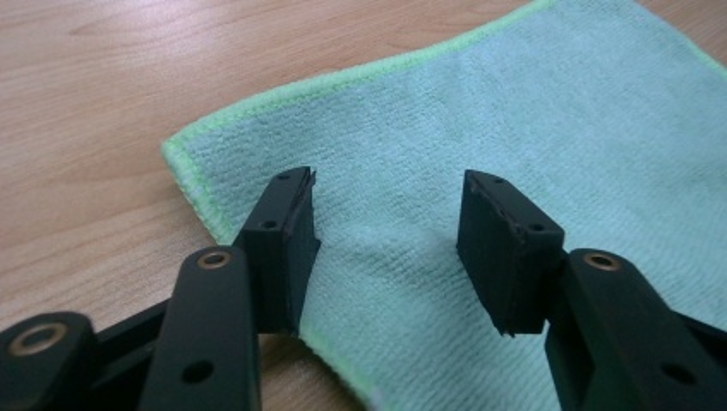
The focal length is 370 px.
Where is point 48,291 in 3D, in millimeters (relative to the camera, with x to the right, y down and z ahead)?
(-77, 21, 90)

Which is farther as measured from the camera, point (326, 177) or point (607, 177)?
point (607, 177)

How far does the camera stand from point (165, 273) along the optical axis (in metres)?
0.10

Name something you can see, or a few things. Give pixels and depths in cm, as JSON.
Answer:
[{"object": "cloth", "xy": [391, 216], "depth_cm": 10.3}]

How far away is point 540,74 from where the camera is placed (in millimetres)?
160

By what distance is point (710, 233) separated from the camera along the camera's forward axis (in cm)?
12.3

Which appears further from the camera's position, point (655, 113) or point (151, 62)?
point (655, 113)

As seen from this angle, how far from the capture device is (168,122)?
118 mm

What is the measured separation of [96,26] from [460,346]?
0.16m

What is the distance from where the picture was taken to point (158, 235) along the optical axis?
0.10 m

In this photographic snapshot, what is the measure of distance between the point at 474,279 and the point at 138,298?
8.4cm

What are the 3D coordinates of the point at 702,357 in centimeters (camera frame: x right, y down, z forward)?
(4.6, 2.1, 5.0)

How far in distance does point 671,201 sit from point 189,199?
0.516 feet

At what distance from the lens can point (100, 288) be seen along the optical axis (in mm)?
93

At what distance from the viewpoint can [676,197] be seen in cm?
13.2

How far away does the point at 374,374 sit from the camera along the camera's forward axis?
83 millimetres

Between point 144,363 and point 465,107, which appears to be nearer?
point 144,363

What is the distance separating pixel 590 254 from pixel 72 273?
0.12m
